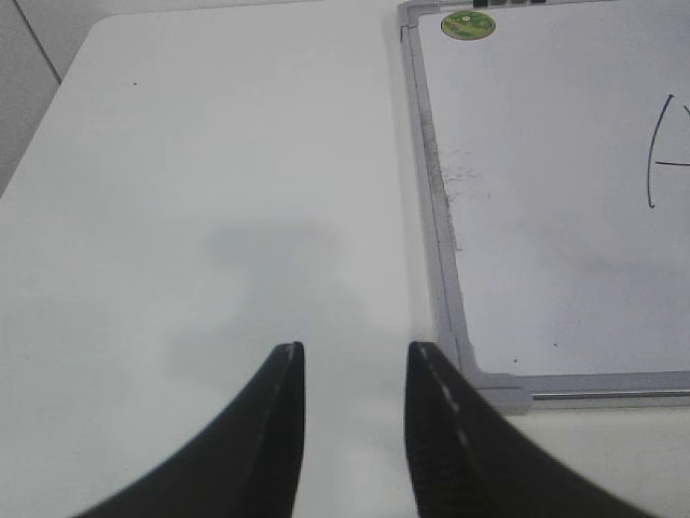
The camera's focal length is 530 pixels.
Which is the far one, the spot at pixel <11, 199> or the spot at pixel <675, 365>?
spot at pixel <11, 199>

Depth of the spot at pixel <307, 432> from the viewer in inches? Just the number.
12.3

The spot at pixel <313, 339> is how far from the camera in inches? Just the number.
13.9

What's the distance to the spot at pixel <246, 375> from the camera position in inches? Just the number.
13.4

